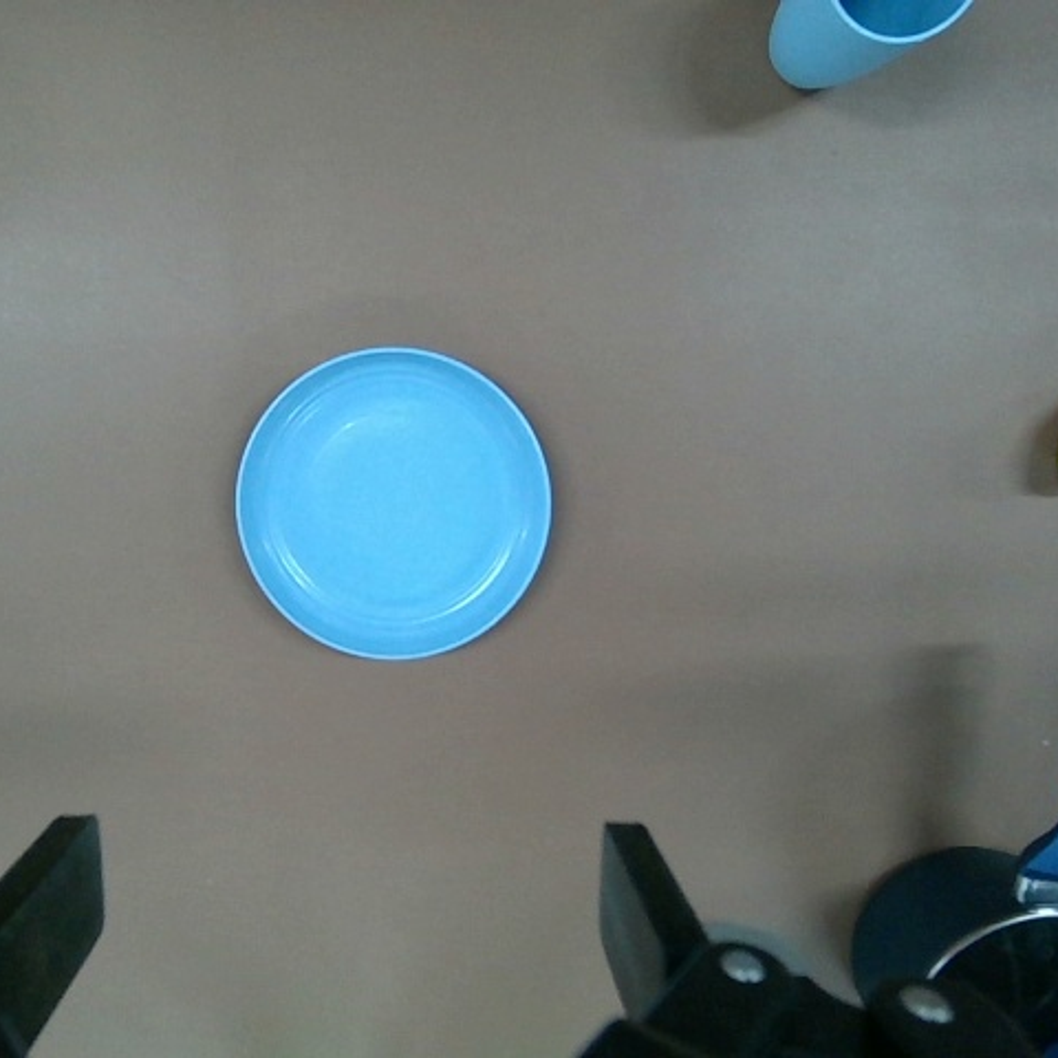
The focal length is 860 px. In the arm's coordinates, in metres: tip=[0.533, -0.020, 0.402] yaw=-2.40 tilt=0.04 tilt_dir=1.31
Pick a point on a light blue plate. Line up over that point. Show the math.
Light blue plate: pixel (393, 474)
Going straight down, the gripper lands at: (413, 539)
Gap right in the picture ~ -0.012 m
Gap up in the picture ~ 0.043 m
Picture right, in the arm's axes = (cos(yaw), sin(yaw)) = (cos(-2.40), sin(-2.40)) = (-0.737, -0.675)
Picture up, in the arm's axes = (-sin(yaw), cos(yaw)) = (0.675, -0.737)
Move = gap right * picture right + gap up * picture up = -0.012 * (-0.737, -0.675) + 0.043 * (0.675, -0.737) = (0.038, -0.024) m
Target = tip + move = (0.533, -0.020) + (0.038, -0.024) = (0.571, -0.044) m
Distance to move = sqrt(0.038**2 + (-0.024)**2) = 0.045 m
Already lined up (within 0.02 m)? 0.045 >= 0.02, so no
